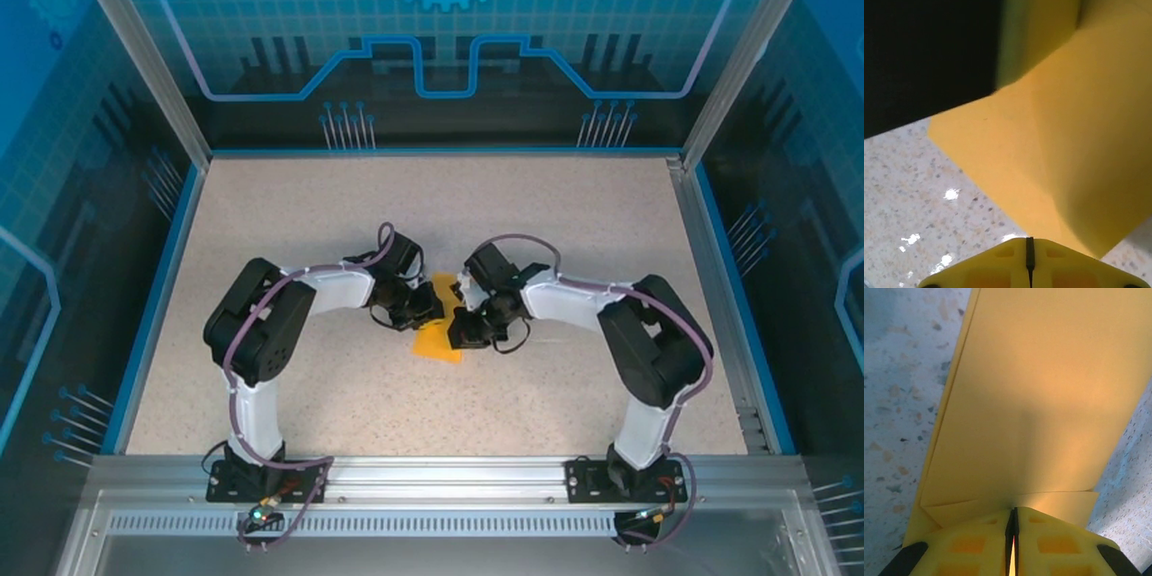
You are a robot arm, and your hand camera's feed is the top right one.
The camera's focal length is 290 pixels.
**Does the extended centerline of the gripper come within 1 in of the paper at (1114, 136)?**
No.

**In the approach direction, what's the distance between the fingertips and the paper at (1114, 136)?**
In the gripper's forward direction, the gap from the tips to the paper at (1114, 136) measures 13 mm.

